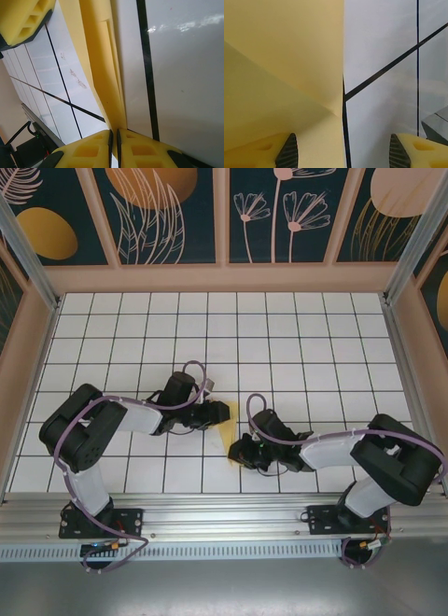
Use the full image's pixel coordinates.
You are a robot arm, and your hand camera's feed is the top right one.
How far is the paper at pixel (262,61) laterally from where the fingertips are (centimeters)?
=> Something like 2.7 cm left.
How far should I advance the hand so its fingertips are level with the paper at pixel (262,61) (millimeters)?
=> Still 8 mm.
